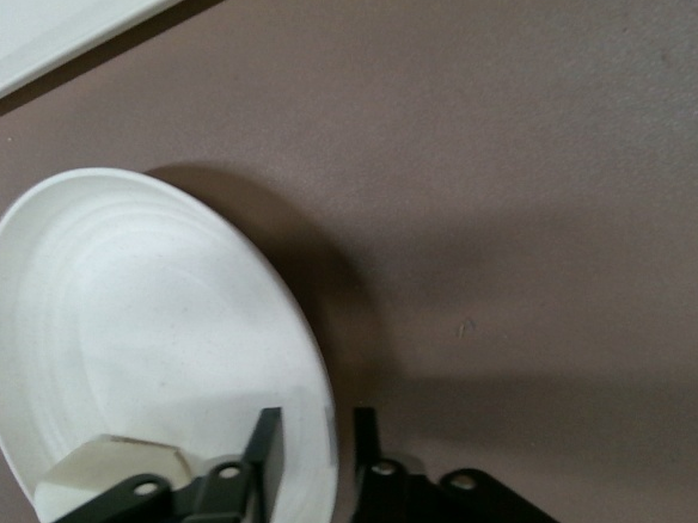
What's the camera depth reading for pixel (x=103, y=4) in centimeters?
18.9 cm.

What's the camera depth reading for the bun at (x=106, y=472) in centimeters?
20.8 cm.

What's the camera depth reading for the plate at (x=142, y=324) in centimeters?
21.2 cm.

